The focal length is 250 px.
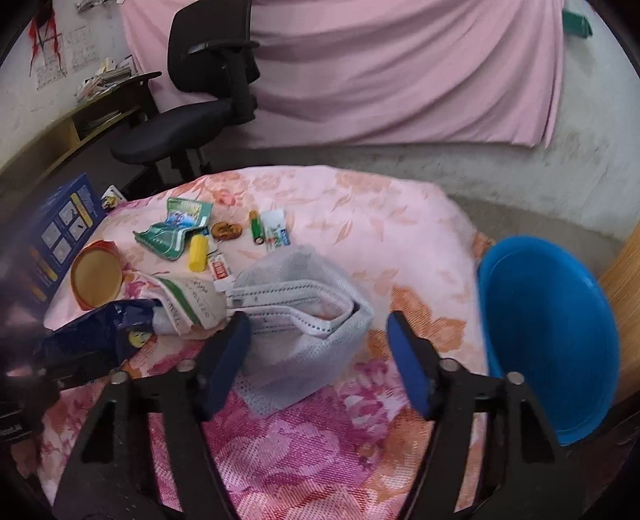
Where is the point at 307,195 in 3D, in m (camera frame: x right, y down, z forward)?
(-0.009, -0.064, 0.259)

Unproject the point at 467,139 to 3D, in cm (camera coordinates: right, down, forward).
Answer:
(62.2, -47.1, 78.9)

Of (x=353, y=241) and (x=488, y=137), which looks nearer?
(x=353, y=241)

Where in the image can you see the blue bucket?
(560, 360)

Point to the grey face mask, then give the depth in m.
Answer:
[304, 320], 0.108 m

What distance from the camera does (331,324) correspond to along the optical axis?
0.10 metres

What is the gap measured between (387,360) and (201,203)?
0.22 meters

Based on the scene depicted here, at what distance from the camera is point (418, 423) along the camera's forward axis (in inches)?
3.87

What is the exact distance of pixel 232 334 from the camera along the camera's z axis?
0.300ft

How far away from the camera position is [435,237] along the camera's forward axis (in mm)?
203

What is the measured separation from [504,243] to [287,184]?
0.911ft

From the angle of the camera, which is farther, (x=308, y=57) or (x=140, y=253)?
(x=308, y=57)

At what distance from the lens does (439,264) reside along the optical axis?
0.589ft

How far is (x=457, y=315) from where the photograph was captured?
0.477ft

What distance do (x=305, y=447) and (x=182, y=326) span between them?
91 millimetres

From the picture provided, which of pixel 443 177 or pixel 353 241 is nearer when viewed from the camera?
pixel 353 241

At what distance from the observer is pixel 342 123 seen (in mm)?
874

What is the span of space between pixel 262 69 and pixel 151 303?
3.223 feet

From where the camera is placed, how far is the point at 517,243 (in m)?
0.24
